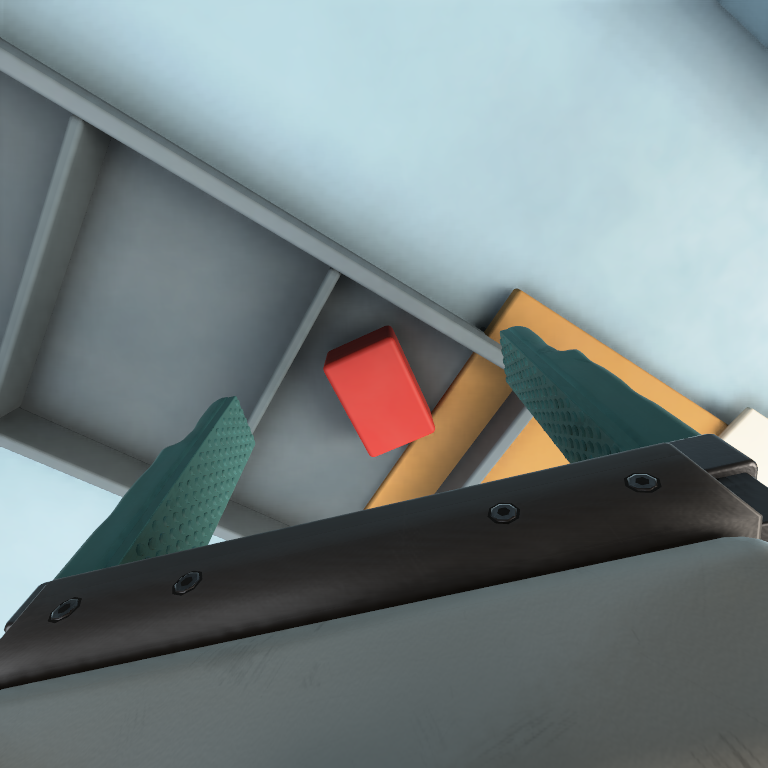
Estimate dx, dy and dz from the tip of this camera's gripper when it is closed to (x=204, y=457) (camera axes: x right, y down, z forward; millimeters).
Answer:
(-54, 22, -41)

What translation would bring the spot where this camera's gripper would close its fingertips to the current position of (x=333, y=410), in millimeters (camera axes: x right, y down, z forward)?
(-25, 14, 78)

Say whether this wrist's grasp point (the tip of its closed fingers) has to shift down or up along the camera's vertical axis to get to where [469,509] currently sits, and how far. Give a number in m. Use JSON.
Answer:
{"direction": "down", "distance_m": 0.017}

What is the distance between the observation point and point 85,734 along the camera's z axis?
50 millimetres

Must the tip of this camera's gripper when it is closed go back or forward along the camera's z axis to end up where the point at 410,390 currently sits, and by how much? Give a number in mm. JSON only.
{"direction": "forward", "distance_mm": 45}

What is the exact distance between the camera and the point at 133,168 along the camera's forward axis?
0.212m

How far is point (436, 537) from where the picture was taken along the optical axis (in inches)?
2.58

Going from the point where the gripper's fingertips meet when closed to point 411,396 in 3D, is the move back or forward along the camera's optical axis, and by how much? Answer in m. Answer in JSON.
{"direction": "forward", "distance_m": 0.046}

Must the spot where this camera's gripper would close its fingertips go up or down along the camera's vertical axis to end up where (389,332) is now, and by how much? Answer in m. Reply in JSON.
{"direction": "up", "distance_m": 0.029}

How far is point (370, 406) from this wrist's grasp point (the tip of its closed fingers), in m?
0.048

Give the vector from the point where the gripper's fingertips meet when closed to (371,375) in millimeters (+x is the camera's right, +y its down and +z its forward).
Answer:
(-2, -7, 41)

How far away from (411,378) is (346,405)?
0.037 meters

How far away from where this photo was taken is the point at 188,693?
51 millimetres

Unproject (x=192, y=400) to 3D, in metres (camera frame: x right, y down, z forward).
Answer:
(-0.112, 0.010, 0.258)

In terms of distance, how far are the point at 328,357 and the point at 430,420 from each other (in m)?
0.064

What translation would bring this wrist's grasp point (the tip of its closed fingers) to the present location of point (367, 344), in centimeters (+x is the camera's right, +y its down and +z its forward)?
(-0.4, -2.2, 3.9)

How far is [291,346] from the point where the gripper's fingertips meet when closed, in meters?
0.059

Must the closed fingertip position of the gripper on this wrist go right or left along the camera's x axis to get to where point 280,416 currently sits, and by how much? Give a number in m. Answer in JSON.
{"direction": "left", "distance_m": 0.057}

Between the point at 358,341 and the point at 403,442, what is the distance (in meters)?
0.060

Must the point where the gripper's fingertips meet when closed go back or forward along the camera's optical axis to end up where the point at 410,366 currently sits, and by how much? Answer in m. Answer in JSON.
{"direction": "forward", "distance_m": 0.069}
